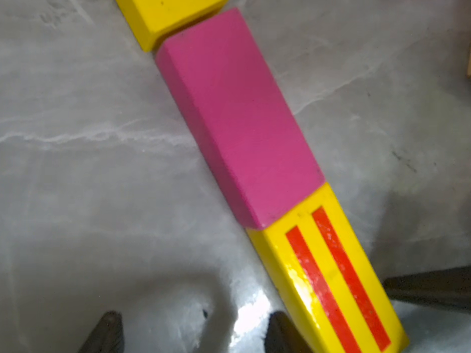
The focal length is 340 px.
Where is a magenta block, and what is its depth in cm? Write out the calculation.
Location: (211, 64)
Opposite edges: (192, 26), (287, 212)
Apparent span = √((287 - 192)² + (212 - 26)²) = 209 px
Physical span ≈ 6.1 cm
Distance from the camera = focal length · physical span / apparent span = 340 · 6.1 / 209 = 9.9 cm
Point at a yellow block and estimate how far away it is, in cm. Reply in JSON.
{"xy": [311, 252], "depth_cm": 10.5}
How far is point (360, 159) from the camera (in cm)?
13.1
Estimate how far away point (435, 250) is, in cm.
13.6
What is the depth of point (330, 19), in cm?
13.6
